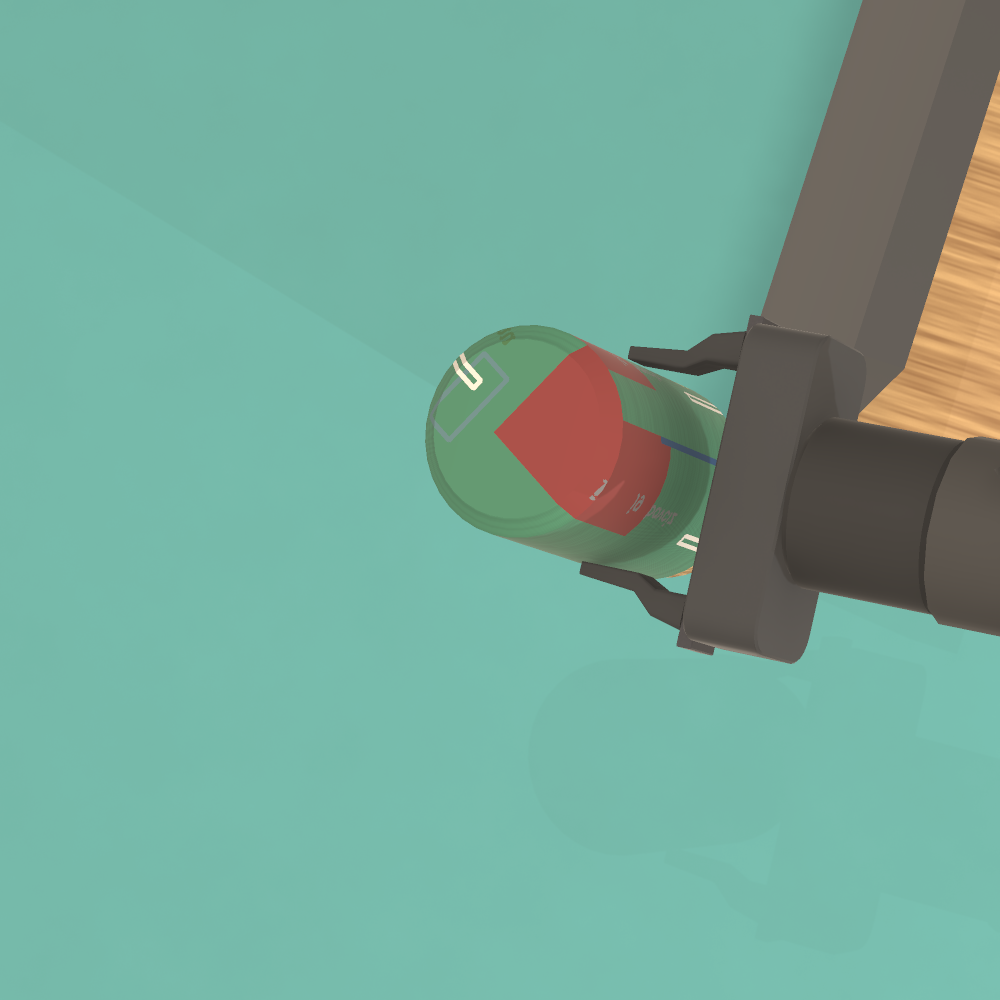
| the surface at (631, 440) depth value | 1.36 m |
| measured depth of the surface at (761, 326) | 1.38 m |
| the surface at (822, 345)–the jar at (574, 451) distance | 0.10 m |
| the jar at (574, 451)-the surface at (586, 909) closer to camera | the jar at (574, 451) |
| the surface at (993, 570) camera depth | 1.33 m |
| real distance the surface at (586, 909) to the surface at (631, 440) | 1.02 m |
